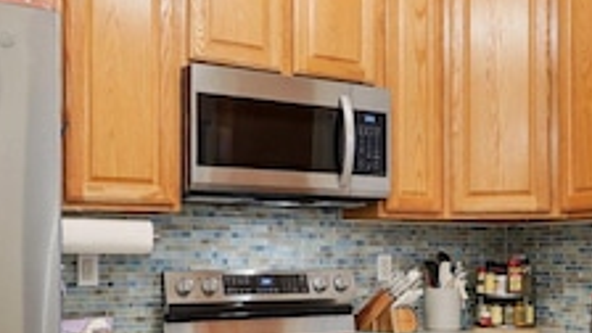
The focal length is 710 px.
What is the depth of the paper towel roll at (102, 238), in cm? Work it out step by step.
Opposite edges: (61, 235), (154, 237)
True size: about 29.0 cm
Apparent size = sqrt((154 - 61)^2 + (237 - 235)^2) = 93 px
Depth = focal length * true size / apparent size = 710 * 29.0 / 93 = 221.4 cm
